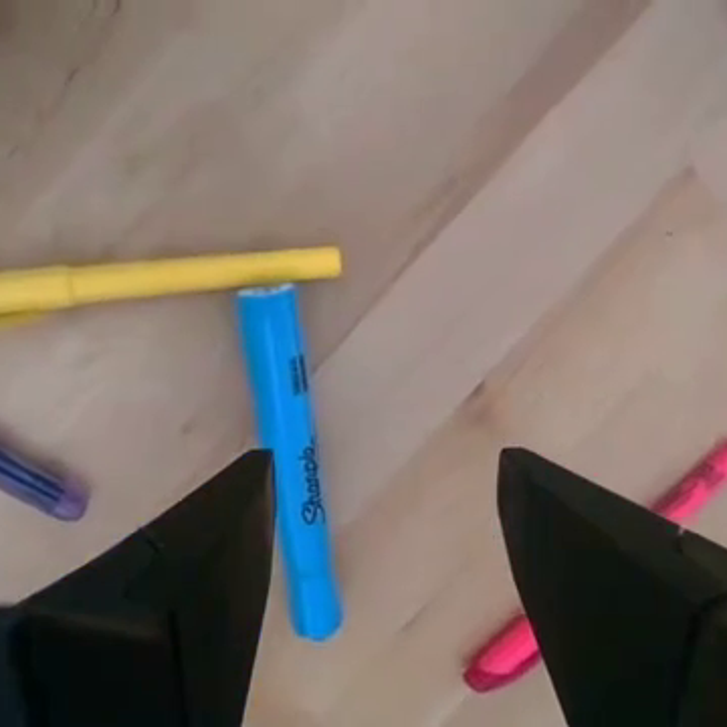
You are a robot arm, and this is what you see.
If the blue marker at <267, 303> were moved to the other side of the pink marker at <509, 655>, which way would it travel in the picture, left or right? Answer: right
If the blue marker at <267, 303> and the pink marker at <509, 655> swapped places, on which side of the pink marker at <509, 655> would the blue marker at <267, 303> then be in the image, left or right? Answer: right
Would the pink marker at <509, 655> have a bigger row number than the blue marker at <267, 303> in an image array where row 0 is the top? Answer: yes
